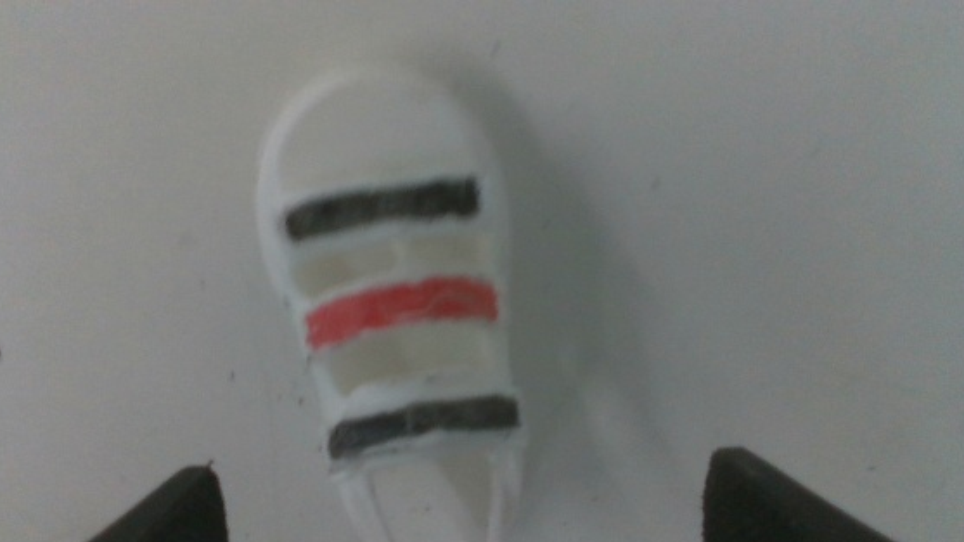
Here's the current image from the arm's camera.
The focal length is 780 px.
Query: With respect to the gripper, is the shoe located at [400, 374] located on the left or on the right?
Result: Left!
